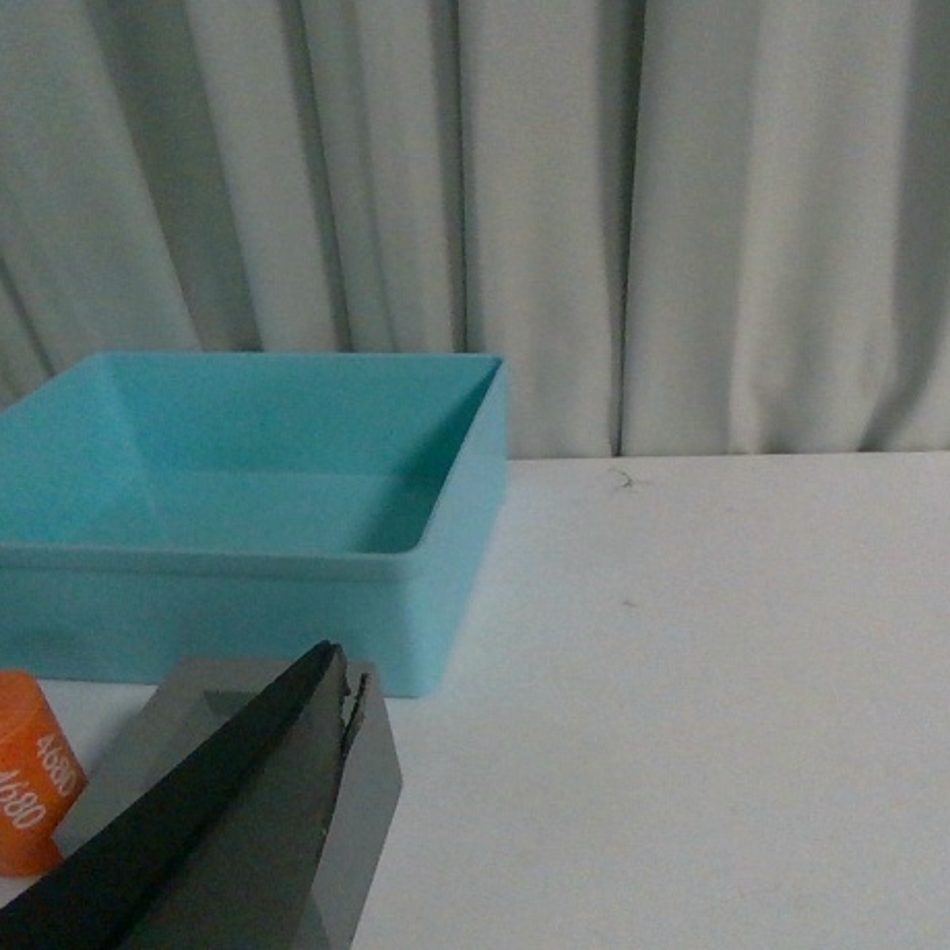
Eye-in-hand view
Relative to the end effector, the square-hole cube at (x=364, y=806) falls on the left.
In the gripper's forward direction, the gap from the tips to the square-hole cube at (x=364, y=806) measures 15.3 centimetres.
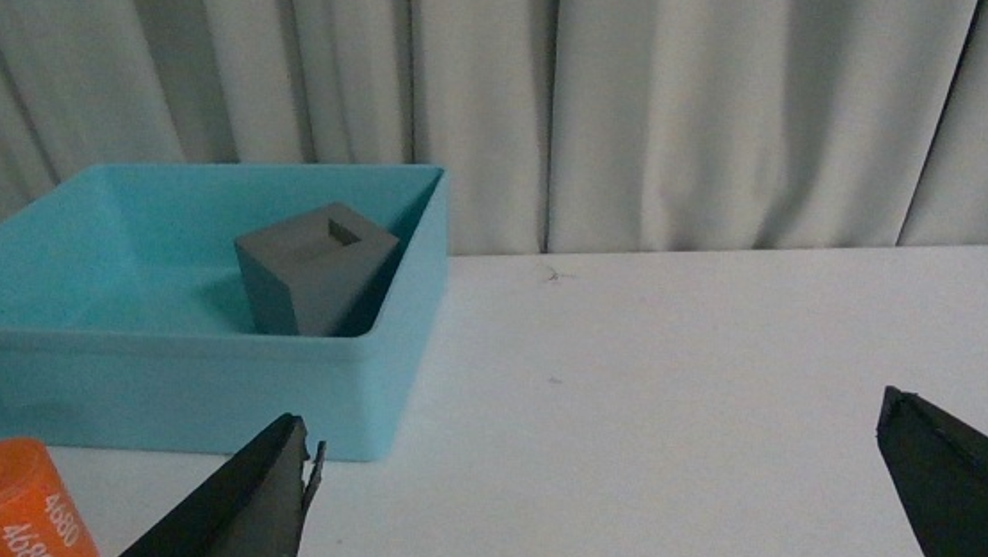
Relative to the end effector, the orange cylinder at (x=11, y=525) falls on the left.
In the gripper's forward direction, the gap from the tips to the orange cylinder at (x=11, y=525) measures 14.8 centimetres.
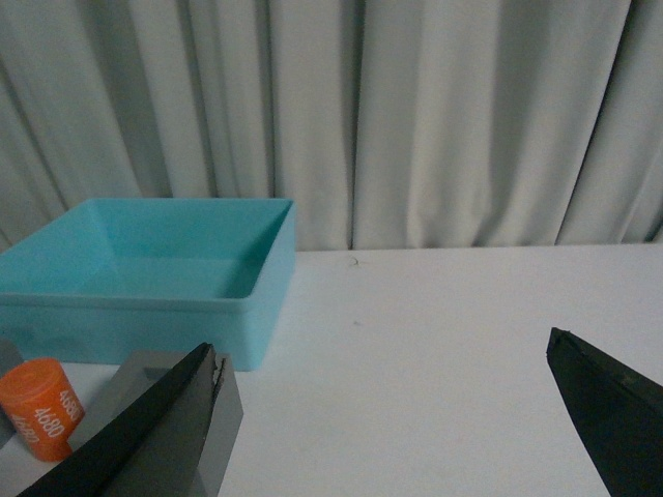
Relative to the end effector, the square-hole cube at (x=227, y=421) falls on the left.
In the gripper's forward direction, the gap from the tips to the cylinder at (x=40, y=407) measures 14.7 centimetres.
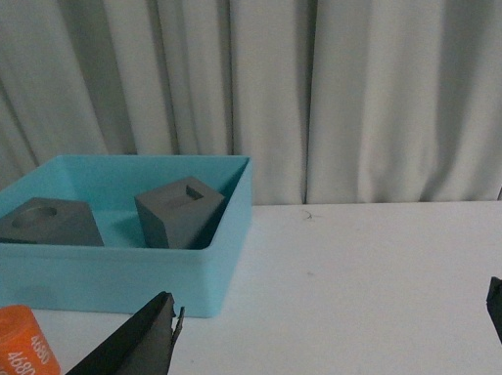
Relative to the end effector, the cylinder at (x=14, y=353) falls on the left.
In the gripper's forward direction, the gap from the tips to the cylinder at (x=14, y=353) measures 14.9 centimetres.
